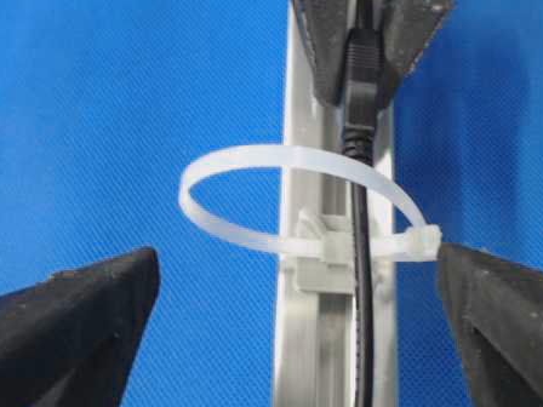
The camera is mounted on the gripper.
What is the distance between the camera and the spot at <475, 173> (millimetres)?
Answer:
234
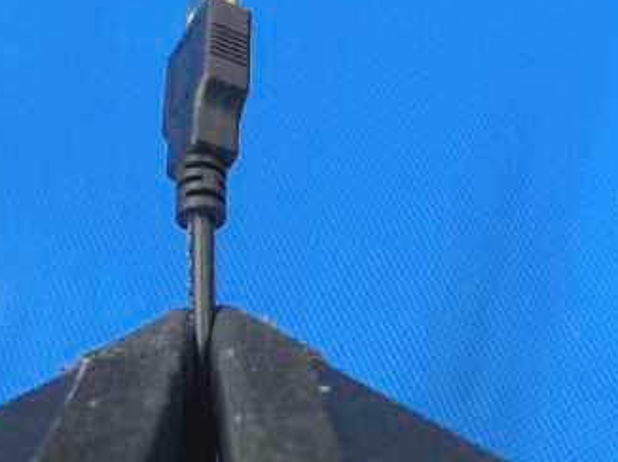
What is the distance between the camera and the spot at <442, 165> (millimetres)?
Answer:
274
